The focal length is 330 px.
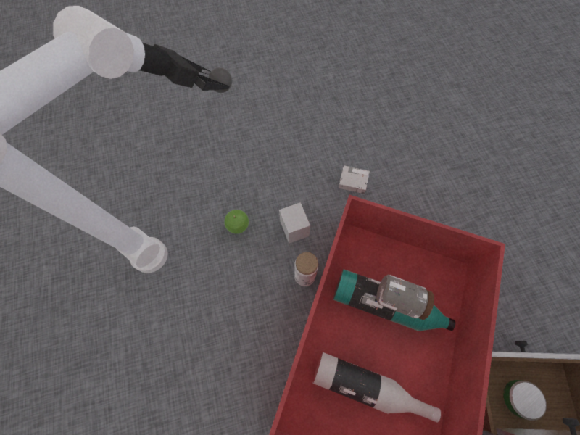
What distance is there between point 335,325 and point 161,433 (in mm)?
508

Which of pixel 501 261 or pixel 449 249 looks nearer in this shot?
pixel 501 261

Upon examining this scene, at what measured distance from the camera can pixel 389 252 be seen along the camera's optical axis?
3.229ft

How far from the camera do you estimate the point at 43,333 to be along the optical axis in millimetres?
907

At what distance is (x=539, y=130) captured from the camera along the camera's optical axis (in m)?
1.156

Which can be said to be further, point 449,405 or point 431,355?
point 431,355

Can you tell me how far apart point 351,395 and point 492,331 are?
1.157ft

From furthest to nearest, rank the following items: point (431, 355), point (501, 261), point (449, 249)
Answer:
point (449, 249), point (431, 355), point (501, 261)

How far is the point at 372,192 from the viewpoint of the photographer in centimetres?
106.7

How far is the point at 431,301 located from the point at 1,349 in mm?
1124

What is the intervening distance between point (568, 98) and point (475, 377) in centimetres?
110.1

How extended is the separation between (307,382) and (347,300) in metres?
0.233

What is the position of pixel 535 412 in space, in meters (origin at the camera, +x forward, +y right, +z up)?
(0.783, 0.582, -0.463)

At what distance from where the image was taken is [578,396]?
0.805 m

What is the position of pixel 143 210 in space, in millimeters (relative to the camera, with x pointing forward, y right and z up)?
(1049, -464, 22)

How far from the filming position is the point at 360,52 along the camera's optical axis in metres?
1.310

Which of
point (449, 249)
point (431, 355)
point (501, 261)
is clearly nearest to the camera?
point (501, 261)

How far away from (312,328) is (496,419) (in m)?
0.494

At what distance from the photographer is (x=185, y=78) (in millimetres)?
656

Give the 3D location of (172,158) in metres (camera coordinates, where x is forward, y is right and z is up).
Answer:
(1.124, -0.401, 0.201)

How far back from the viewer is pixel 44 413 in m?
0.832

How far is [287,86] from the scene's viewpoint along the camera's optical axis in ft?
4.082
